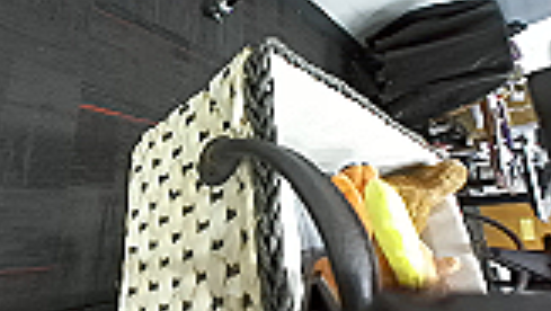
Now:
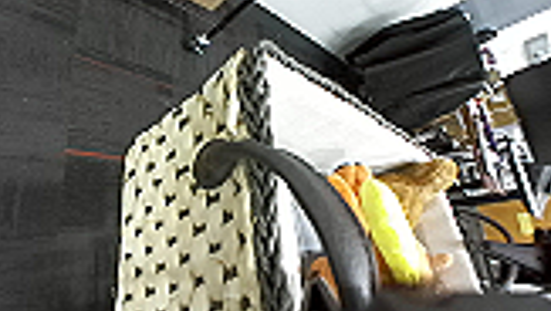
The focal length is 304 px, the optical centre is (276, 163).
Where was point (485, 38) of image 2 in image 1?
[513, 31]
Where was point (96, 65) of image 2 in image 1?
[114, 21]
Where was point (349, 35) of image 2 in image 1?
[372, 18]
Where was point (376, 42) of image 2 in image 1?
[401, 25]
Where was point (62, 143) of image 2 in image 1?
[75, 96]
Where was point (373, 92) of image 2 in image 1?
[392, 78]
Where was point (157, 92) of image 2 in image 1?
[173, 56]
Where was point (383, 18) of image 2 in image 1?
[410, 1]
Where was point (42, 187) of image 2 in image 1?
[53, 138]
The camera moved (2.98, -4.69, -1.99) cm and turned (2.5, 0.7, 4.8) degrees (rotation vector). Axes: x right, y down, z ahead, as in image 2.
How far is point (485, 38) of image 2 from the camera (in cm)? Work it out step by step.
Same point in image 1: (513, 31)
Lens distortion: small
With the camera's turn undone = (513, 31) rotated by (-2.5, -0.7, -4.8) degrees = (492, 29)
Parallax in y = 29 − 38 = -9 px, too small to triangulate
Estimated depth ≈ 183.0 cm
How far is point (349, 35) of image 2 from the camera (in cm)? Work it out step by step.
Same point in image 1: (372, 18)
Lens distortion: small
With the camera's turn undone = (372, 18) rotated by (-2.5, -0.7, -4.8) degrees = (354, 27)
Parallax in y = 27 − 35 = -8 px, too small to triangulate
Estimated depth ≈ 198.4 cm
